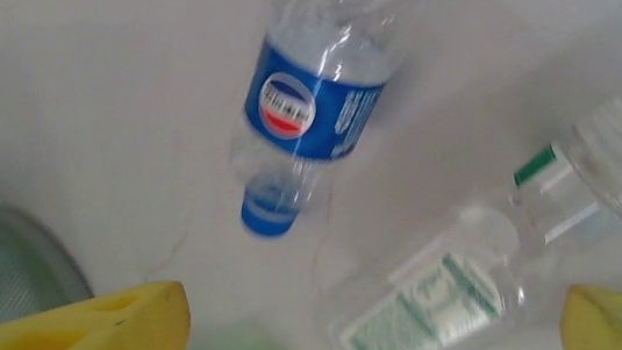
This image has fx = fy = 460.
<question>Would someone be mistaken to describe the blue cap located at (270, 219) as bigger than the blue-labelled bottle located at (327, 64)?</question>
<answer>Yes.</answer>
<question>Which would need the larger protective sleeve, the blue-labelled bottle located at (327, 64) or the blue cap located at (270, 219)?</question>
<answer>The blue-labelled bottle.</answer>
